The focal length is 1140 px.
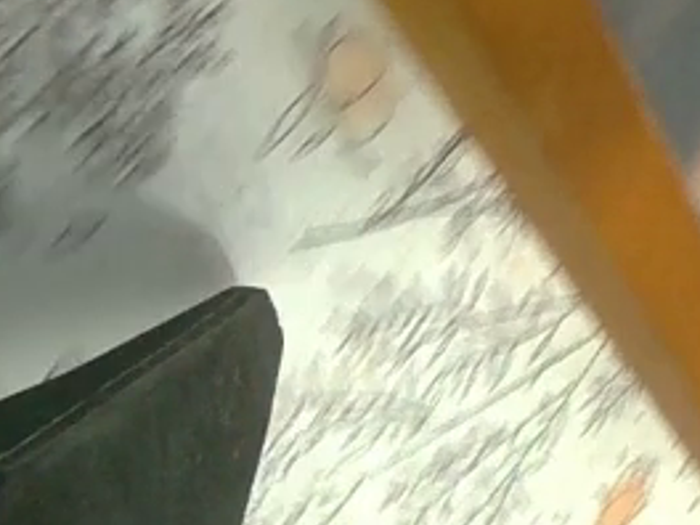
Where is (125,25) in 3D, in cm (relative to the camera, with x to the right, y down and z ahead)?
(-2.5, -2.7, 13.8)

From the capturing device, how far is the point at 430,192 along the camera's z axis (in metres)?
0.18

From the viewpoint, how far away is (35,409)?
10.9 centimetres

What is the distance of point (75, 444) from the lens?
0.10 m

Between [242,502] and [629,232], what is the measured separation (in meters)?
0.08

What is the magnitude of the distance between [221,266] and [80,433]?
5.8 centimetres

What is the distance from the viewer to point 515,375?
0.21m

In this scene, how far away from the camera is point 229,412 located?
0.453 feet

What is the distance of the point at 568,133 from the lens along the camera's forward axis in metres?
0.17

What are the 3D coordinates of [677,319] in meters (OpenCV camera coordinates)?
(0.060, 0.011, 0.205)

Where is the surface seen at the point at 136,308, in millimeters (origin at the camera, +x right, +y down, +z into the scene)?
(-26, 5, 155)

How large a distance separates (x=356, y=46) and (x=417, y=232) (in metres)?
0.03

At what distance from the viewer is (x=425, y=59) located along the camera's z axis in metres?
0.16

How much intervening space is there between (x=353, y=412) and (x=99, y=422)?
83mm

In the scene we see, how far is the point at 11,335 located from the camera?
0.15 metres

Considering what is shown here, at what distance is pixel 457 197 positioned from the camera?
18.1 centimetres

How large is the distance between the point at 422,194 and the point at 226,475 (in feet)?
0.19

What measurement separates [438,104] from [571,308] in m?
0.06
